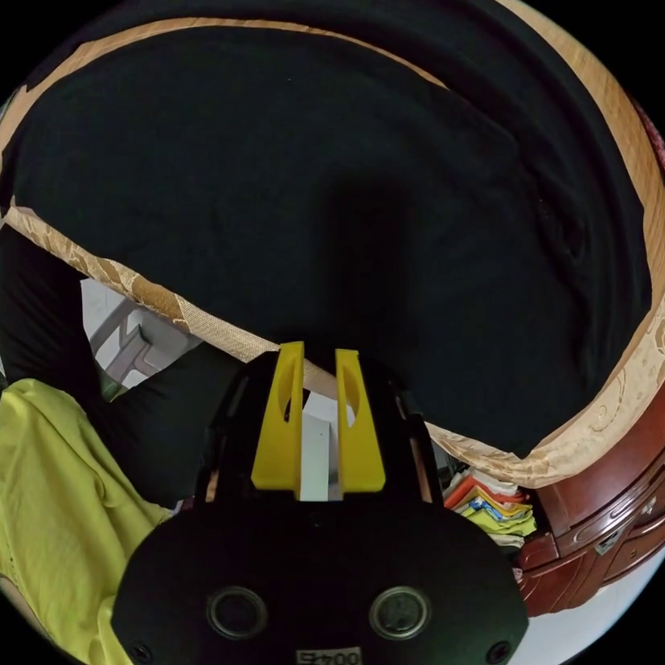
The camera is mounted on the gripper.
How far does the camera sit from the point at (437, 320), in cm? The point at (437, 320) sits 17.6cm from the camera.
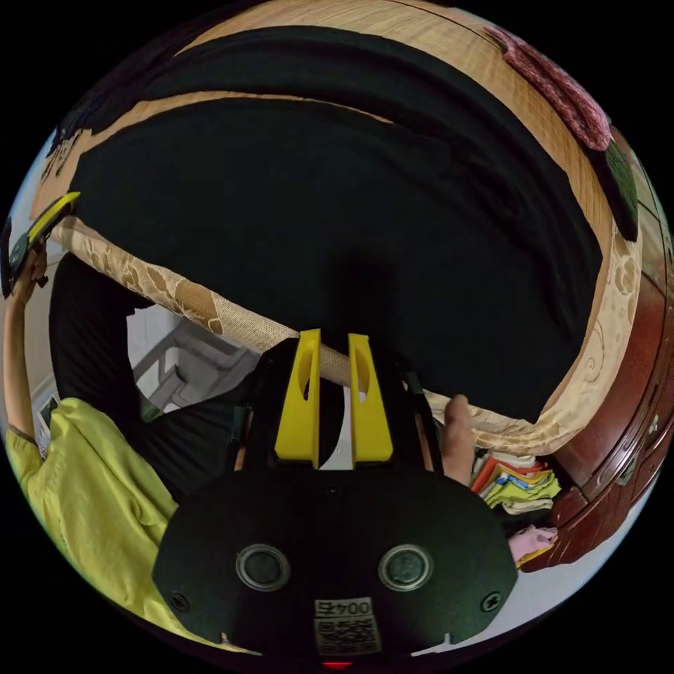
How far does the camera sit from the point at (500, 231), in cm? The point at (500, 231) sits 15.4cm from the camera.
